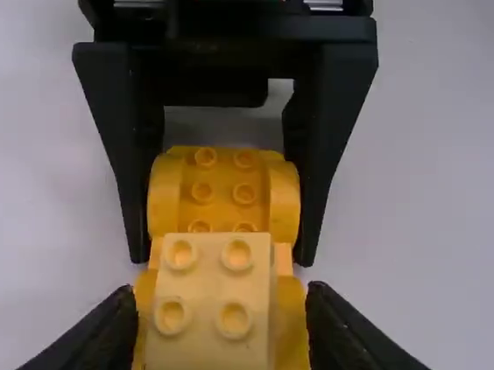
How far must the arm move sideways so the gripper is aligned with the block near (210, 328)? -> 0.3 cm left
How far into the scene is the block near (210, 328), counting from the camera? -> 8.1 cm
